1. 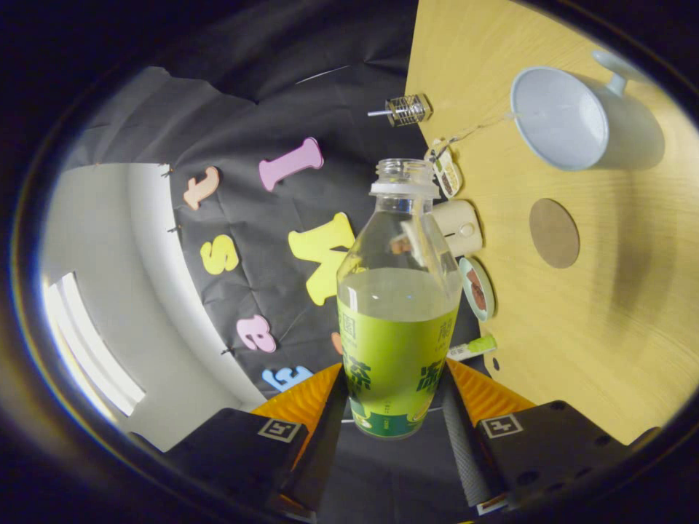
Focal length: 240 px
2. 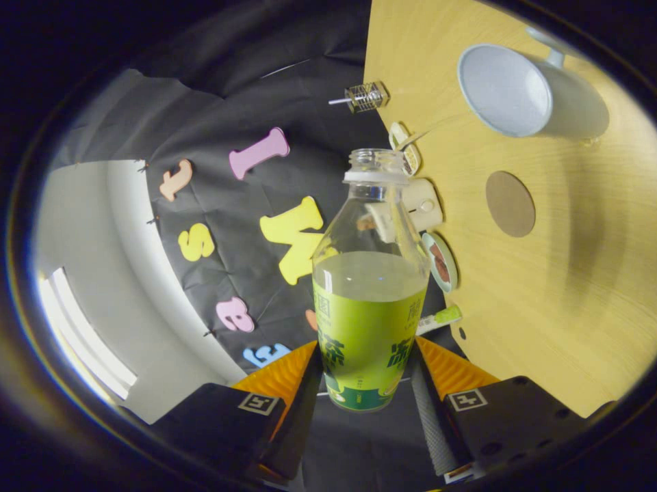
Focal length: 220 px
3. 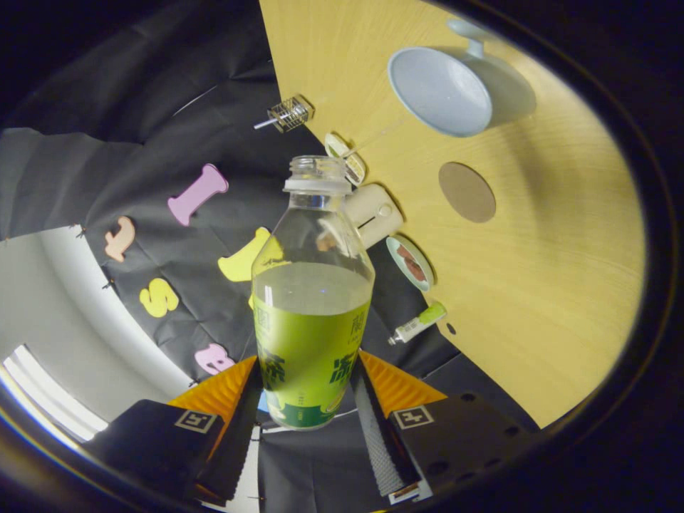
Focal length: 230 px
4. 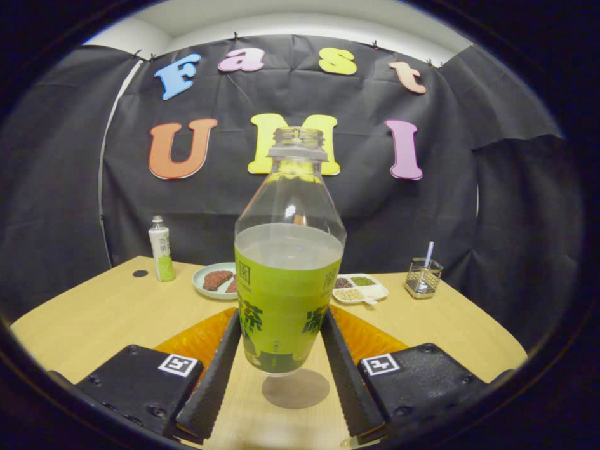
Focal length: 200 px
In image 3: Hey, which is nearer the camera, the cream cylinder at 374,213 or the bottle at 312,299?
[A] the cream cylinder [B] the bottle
B
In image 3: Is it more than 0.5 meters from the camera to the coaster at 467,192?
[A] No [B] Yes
A
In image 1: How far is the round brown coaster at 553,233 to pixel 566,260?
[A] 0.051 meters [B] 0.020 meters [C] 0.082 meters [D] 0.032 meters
A
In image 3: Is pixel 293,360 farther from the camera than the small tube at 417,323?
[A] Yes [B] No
B
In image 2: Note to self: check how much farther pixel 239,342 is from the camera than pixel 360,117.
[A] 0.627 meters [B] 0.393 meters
B
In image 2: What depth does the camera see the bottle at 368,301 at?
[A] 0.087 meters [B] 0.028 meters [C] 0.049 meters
A
